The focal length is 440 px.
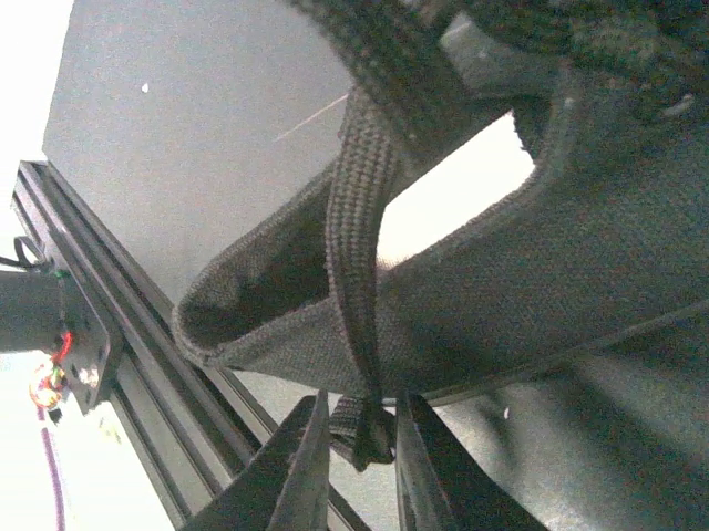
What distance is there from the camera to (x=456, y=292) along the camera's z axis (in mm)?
89

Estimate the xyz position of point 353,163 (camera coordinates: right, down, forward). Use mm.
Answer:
(1, -17, 72)

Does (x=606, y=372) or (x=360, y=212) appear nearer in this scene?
(x=360, y=212)

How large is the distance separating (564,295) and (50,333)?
0.365 meters

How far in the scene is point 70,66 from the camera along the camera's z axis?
44.3 cm

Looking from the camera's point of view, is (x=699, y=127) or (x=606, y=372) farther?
(x=606, y=372)

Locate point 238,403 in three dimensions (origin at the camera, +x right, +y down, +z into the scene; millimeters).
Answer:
(-54, 66, 210)

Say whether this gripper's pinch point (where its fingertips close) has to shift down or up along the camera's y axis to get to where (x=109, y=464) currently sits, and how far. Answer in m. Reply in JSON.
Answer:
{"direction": "down", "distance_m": 0.100}

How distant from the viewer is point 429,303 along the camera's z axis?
9.2 cm

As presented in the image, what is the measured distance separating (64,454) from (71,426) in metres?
0.026

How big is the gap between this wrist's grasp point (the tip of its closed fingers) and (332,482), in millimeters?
85

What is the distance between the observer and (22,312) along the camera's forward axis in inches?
12.17

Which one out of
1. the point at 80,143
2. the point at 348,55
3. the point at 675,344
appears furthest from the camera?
the point at 80,143

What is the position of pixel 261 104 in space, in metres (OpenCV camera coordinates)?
(-0.044, -0.081, 0.215)

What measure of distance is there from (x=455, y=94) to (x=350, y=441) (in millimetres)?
79

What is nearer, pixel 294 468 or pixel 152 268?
pixel 294 468

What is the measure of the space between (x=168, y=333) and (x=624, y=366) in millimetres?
234

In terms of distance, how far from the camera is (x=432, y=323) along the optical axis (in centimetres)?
9.6

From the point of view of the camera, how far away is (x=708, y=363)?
96mm

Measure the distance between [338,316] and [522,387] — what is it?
0.066 m

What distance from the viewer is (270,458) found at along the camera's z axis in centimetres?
6.7

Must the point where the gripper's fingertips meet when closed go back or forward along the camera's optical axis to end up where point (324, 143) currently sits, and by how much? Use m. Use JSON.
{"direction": "forward", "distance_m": 0.088}

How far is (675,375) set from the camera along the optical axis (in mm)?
99

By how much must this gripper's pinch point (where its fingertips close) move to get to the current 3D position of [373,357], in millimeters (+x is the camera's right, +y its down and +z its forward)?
(2, -14, -3)

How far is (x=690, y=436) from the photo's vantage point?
9.7 cm

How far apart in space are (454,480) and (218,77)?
0.246 m

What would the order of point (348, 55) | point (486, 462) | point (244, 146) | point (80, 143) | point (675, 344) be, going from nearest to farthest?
point (348, 55) → point (675, 344) → point (486, 462) → point (244, 146) → point (80, 143)
